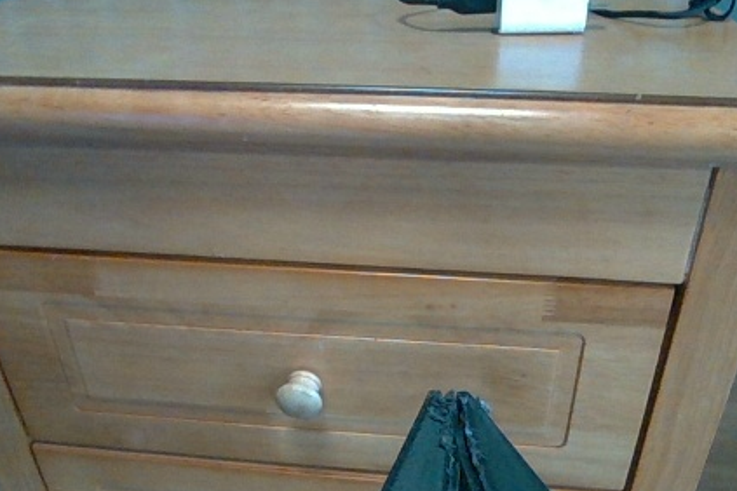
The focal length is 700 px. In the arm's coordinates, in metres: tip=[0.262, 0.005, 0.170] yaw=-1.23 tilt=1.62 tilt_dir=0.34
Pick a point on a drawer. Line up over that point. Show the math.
Drawer: at (314, 359)
Where the gripper would land: below the picture
Offset right in the picture ≈ -0.046 m
Offset up in the picture ≈ 0.230 m
Picture right, in the arm's axes = (cos(yaw), sin(yaw)) = (cos(-1.23), sin(-1.23)) = (0.334, -0.942)
Picture up, in the arm's axes = (-sin(yaw), cos(yaw)) = (0.942, 0.334)
Move = offset right · picture right + offset up · picture up = -0.046 · (0.334, -0.942) + 0.230 · (0.942, 0.334) = (0.201, 0.120) m
Target = tip + move = (0.262, 0.005) + (0.201, 0.120) = (0.463, 0.125) m
Distance to move = √(0.201² + 0.120²) = 0.234 m
Already lined up (within 0.02 m)? 0.234 ≥ 0.02, so no
